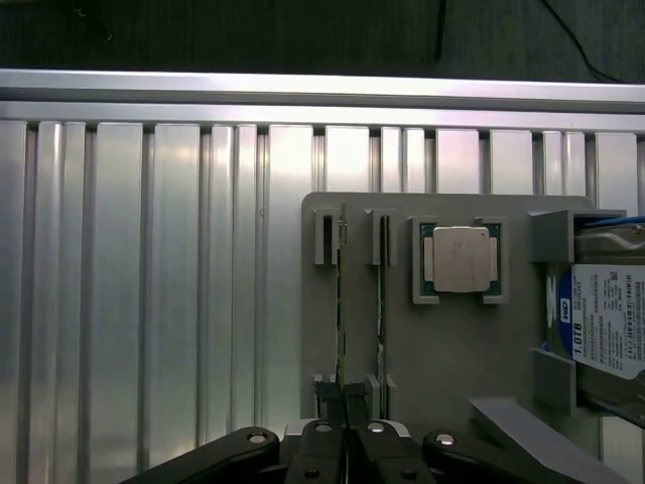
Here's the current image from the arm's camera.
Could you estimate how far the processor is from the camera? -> 0.259 metres
